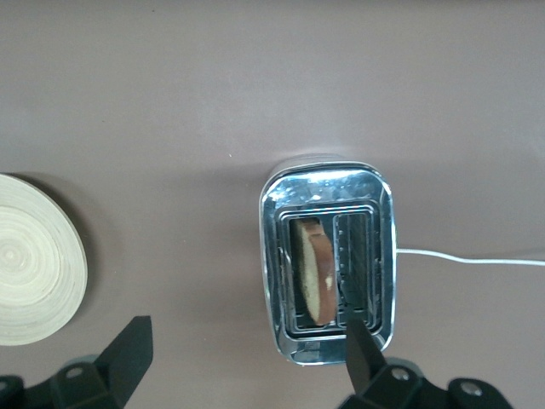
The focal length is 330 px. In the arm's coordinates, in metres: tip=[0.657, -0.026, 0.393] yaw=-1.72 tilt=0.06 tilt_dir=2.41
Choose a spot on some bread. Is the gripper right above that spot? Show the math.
Bread: at (312, 244)
Where the gripper would land: (269, 226)
Error right in the image ≈ 0.046 m
Error up in the image ≈ -0.010 m
Image right, in the arm's axes = (cos(yaw), sin(yaw)) = (cos(-1.72), sin(-1.72)) = (-0.149, -0.989)
Image up, in the arm's axes = (-sin(yaw), cos(yaw)) = (0.989, -0.149)
Move = error right × image right + error up × image up = 0.046 × (-0.149, -0.989) + (-0.010) × (0.989, -0.149) = (-0.017, -0.044) m
Target = tip + move = (0.657, -0.026) + (-0.017, -0.044) = (0.640, -0.070) m
Length of the move = √((-0.017)² + (-0.044)²) = 0.047 m
Lined up (within 0.02 m)? 0.047 ≥ 0.02, so no
